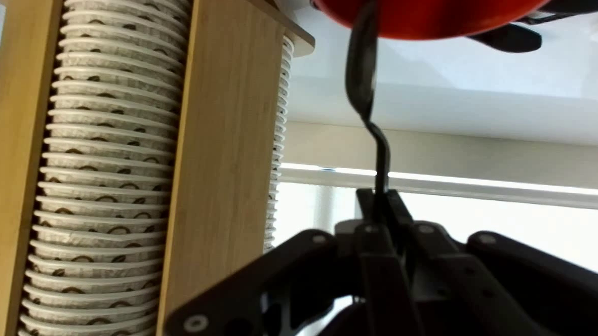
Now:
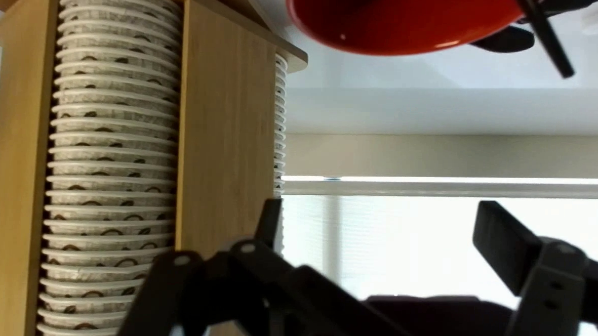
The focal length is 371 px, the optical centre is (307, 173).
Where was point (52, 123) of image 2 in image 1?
[54, 84]
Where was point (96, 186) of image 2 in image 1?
[94, 152]
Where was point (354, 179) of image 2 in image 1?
[349, 171]
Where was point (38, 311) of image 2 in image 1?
[26, 272]
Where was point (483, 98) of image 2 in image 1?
[484, 100]
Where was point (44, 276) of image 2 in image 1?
[35, 237]
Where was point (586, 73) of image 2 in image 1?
[587, 82]
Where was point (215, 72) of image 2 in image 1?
[222, 48]
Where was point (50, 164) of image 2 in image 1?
[49, 126]
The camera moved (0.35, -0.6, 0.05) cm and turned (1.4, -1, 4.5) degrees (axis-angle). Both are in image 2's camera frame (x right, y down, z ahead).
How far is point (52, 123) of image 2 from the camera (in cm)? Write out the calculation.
In image 1: (54, 84)
Lens distortion: small
Without the rotation = (54, 84) rotated by (-1.4, 1, -4.5) degrees = (59, 114)
Disparity in y = 114 − 123 = -9 px, too small to triangulate
Estimated depth ≈ 24.8 cm
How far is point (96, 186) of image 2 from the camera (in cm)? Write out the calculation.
In image 1: (94, 152)
Lens distortion: small
Without the rotation = (94, 152) rotated by (-1.4, 1, -4.5) degrees = (102, 178)
Disparity in y = 178 − 186 = -8 px, too small to triangulate
Estimated depth ≈ 23.8 cm
